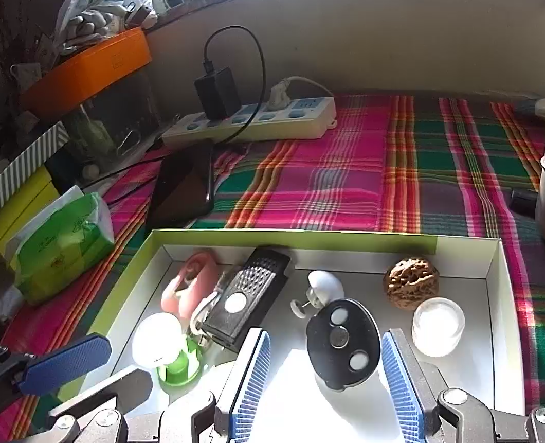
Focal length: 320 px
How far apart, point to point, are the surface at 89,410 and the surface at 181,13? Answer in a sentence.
The vector from the surface at 89,410 to the surface at 181,13 has a length of 589 mm.
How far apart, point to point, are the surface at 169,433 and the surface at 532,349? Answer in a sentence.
The vector from the surface at 169,433 to the surface at 532,349 has a length of 177 mm.
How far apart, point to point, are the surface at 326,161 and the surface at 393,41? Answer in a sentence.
The vector from the surface at 326,161 to the surface at 393,41 has a length of 241 mm.
